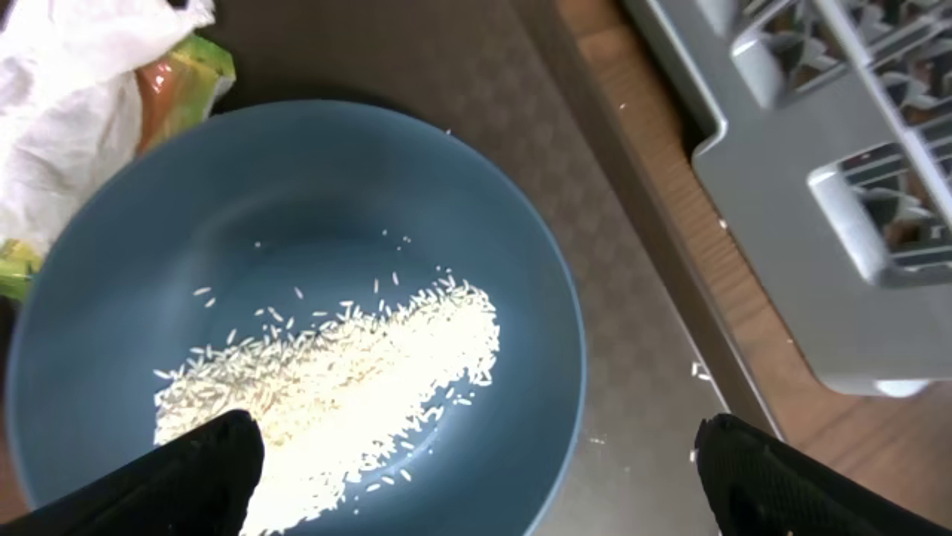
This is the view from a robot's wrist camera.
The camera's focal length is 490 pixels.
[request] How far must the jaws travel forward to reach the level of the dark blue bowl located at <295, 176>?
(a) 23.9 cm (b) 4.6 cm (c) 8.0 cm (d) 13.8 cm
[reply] d
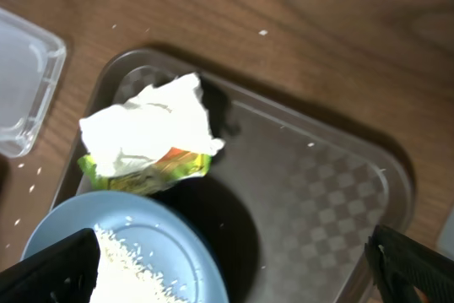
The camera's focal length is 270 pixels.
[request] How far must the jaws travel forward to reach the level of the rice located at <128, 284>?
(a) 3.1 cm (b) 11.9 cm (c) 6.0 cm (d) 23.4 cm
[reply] b
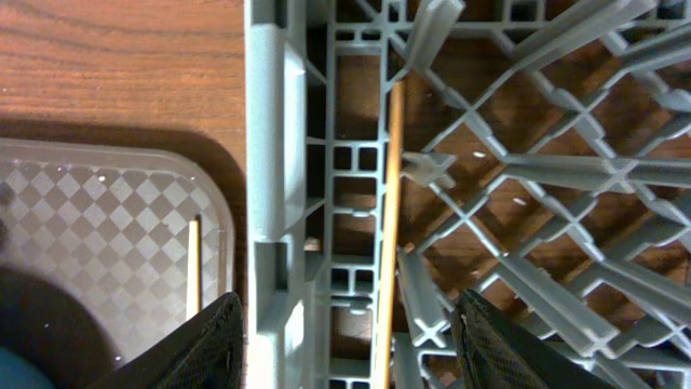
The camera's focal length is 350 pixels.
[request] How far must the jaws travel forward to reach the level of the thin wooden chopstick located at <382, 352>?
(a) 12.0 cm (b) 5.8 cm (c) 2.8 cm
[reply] b
